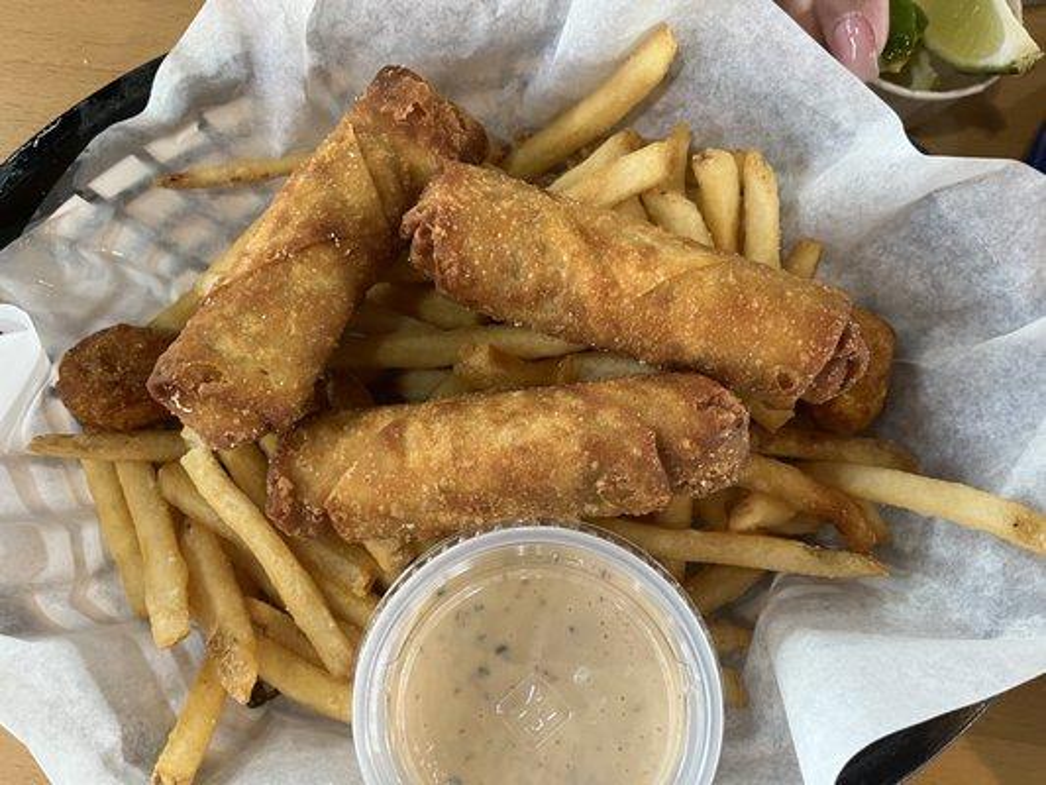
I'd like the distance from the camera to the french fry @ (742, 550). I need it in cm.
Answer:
Maybe 40.7 cm.
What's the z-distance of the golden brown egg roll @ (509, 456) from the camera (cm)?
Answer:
About 38.4 cm.
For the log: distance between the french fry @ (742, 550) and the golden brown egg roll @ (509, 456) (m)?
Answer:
My estimate is 0.059 m.
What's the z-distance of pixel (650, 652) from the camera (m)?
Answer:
It's 0.406 m away.
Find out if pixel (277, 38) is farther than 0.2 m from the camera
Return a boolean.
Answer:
True
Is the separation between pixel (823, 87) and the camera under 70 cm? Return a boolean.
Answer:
True
